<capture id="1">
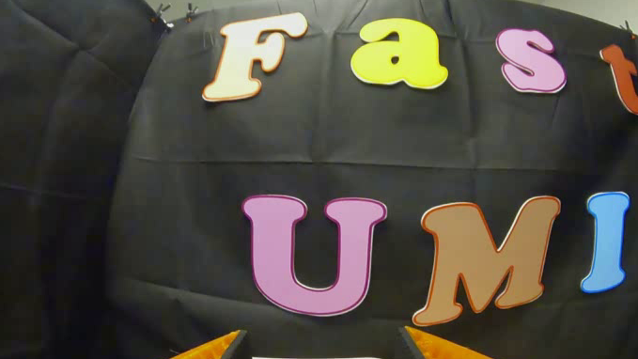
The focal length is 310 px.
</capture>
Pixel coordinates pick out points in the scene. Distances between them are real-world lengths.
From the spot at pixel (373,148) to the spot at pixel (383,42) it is 31.3 centimeters.
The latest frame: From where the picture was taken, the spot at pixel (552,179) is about 47.8 centimeters away.
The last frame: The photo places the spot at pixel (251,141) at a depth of 66.5 centimeters.
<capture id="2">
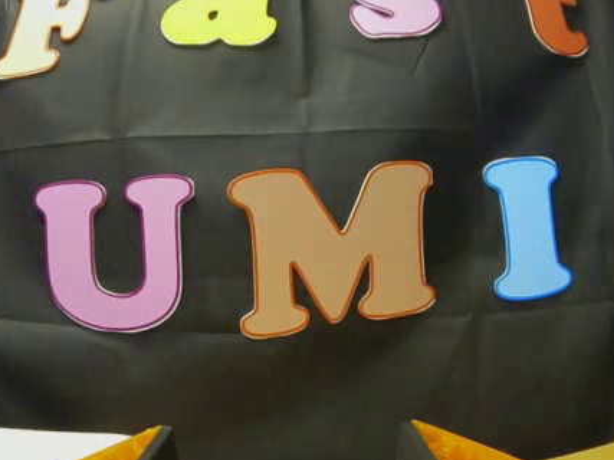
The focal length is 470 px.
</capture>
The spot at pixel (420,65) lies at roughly 72.6 centimeters from the camera.
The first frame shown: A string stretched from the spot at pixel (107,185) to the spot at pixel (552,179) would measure 106.7 centimeters.
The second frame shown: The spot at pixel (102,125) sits 73.3 centimeters from the camera.
